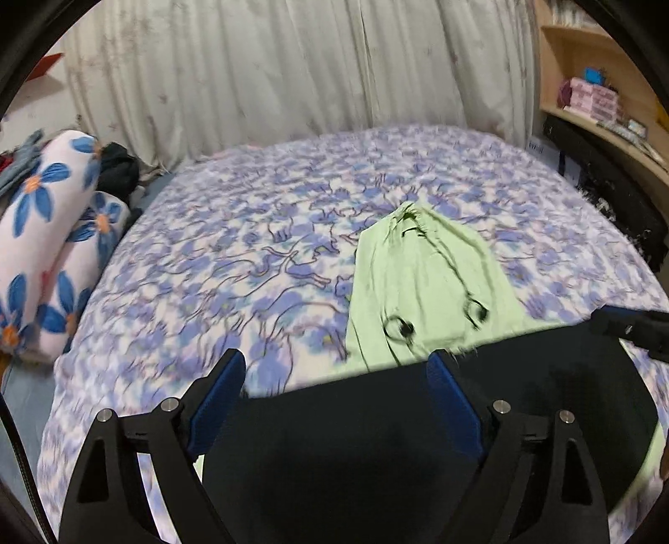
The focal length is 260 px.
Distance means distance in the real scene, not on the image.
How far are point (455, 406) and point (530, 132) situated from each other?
4.942 ft

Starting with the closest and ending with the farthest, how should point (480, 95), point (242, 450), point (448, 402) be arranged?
point (448, 402), point (242, 450), point (480, 95)

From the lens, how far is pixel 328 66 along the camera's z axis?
82.7 centimetres

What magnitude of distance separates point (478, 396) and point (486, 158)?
86.0cm

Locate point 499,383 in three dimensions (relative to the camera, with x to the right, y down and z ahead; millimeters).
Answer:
(187, 112, 229)

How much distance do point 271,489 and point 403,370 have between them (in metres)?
0.19

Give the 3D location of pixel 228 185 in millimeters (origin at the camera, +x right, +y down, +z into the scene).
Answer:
(-315, -298, 696)

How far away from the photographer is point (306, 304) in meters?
0.37

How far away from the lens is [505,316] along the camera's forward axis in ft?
0.95

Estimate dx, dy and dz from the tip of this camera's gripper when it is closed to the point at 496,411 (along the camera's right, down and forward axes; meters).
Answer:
(0.054, 0.007, -0.065)

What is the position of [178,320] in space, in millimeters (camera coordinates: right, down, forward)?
(-261, 63, 376)

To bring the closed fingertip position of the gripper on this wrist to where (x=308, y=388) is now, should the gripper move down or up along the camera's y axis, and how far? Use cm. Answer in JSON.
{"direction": "down", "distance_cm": 8.0}

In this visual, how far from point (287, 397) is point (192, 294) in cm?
27.3

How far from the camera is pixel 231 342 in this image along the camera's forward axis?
1.106 ft

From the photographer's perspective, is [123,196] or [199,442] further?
[123,196]

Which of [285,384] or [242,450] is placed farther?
[285,384]

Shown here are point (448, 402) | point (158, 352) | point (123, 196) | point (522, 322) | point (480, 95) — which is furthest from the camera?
point (480, 95)

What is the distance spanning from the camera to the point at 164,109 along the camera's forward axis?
2.580 feet

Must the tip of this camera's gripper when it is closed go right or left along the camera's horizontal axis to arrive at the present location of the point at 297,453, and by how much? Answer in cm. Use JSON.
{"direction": "left", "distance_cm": 3.5}

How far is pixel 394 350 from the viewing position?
28.5 centimetres

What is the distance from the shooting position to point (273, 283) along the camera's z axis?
404mm

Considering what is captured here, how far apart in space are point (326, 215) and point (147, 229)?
523mm

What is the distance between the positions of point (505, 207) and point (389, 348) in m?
0.45

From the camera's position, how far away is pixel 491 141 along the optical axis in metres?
0.78

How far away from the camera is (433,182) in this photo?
0.56 m

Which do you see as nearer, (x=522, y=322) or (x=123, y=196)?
(x=522, y=322)

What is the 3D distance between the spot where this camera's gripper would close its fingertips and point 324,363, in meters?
0.18
